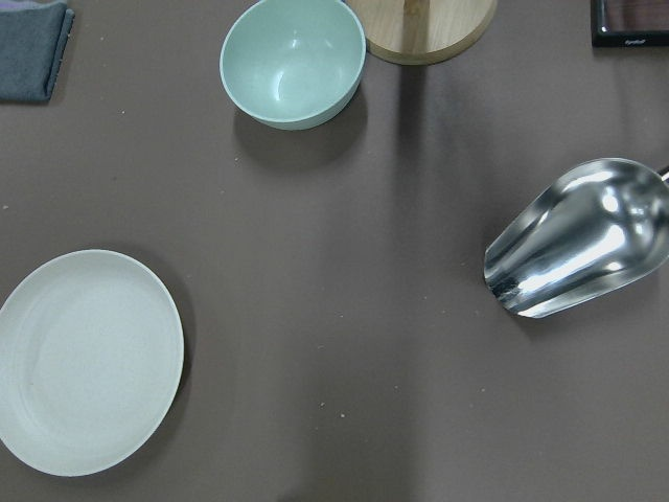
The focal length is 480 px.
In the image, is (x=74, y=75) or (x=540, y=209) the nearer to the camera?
(x=540, y=209)

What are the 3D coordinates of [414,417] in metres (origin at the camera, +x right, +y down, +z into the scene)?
(0.065, 0.139, 0.398)

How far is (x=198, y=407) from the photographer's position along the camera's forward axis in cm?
43.1

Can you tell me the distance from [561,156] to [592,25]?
0.425ft

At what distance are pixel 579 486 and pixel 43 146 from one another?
60.2 centimetres

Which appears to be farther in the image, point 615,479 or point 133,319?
point 133,319

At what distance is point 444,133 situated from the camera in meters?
0.447

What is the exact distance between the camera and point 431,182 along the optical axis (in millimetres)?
439

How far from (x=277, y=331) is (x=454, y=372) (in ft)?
0.514

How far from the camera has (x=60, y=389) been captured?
0.453m

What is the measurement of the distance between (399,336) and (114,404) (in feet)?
0.878

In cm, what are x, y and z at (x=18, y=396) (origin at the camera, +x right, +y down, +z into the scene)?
(-29.7, 13.8, 45.1)

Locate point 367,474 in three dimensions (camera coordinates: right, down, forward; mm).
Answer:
(26, 184, 395)

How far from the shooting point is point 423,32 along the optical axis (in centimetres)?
46.3

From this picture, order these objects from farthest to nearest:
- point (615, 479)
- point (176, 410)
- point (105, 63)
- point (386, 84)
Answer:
point (105, 63)
point (386, 84)
point (176, 410)
point (615, 479)

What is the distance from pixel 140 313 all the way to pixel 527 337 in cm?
34.6

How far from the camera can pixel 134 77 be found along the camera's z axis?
1.715ft

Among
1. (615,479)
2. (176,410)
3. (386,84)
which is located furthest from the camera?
(386,84)

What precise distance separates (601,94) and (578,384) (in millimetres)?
253

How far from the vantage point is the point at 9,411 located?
1.460 feet

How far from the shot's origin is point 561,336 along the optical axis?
1.285 feet

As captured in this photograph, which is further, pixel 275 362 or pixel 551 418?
pixel 275 362

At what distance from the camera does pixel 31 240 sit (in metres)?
0.501
